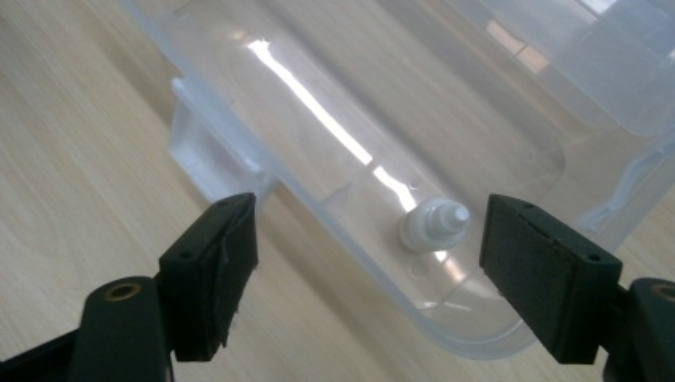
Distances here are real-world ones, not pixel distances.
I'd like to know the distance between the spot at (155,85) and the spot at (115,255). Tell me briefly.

13.1 centimeters or so.

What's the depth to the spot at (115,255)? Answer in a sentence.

Its depth is about 24.0 centimeters.

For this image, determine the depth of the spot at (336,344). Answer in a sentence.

I'd estimate 23.2 centimeters.

